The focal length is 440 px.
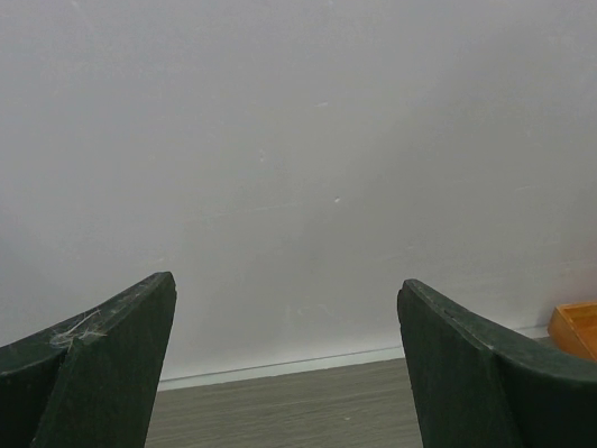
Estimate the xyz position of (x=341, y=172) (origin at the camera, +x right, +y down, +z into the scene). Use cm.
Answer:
(4.1, -4.9, 42.5)

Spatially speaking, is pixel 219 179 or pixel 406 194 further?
pixel 406 194

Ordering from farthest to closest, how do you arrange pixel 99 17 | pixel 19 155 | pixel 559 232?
pixel 559 232
pixel 19 155
pixel 99 17

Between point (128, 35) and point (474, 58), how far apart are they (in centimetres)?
28.2

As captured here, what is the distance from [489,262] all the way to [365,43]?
29.8 centimetres

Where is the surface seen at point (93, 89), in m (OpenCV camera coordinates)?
(-0.167, -0.110, 0.357)

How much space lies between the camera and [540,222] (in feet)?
1.595

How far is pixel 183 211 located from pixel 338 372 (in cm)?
28.2

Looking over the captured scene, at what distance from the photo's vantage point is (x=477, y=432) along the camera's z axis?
86 millimetres

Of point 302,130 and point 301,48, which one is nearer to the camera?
point 301,48

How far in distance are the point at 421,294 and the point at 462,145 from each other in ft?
1.093

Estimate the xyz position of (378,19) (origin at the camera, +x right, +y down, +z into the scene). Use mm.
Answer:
(63, -161, 349)

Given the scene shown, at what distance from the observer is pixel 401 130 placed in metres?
0.406

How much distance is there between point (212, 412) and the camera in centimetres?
51.8

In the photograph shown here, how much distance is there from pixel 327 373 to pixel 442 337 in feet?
1.541

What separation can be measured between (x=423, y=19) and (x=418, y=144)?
0.109 meters

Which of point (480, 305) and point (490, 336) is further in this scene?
point (480, 305)

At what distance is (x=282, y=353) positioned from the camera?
568 millimetres

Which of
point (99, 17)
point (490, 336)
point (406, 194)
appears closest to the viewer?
point (490, 336)

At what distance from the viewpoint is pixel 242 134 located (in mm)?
392

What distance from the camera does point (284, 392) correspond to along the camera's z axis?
0.532 m

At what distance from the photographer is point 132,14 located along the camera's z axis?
329 millimetres

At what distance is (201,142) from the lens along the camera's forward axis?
15.44 inches
